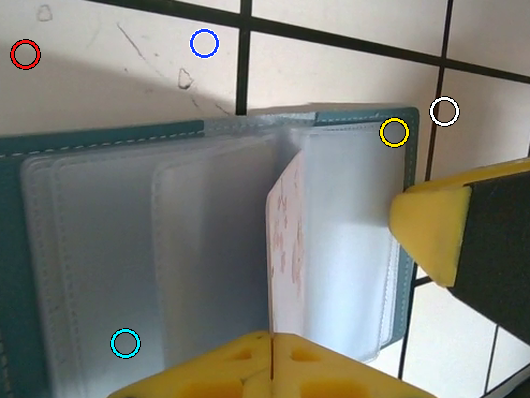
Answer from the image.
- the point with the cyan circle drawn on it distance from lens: 11.4 centimeters.
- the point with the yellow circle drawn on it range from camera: 16.4 centimeters.
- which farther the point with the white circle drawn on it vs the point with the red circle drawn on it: The point with the white circle drawn on it.
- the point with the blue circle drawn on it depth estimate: 11.4 centimeters.
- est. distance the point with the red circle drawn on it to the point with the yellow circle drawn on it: 12.5 centimeters.
